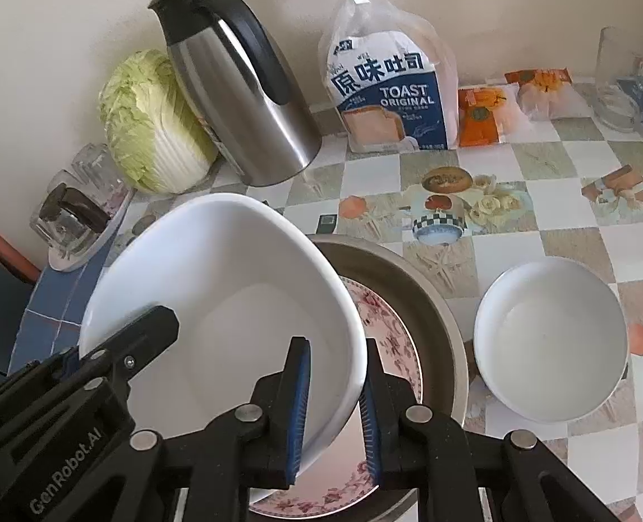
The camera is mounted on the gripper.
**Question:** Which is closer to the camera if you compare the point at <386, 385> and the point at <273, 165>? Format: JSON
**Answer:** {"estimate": "point at <386, 385>"}

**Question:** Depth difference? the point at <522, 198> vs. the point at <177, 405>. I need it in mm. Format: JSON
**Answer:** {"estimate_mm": 155}

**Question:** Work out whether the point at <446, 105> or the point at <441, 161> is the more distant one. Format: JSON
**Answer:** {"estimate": "point at <441, 161>"}

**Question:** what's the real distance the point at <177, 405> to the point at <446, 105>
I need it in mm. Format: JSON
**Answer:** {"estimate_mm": 341}

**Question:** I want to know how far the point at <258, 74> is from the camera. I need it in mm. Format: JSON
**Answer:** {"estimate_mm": 278}

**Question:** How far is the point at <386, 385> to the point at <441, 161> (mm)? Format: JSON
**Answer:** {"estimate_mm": 322}

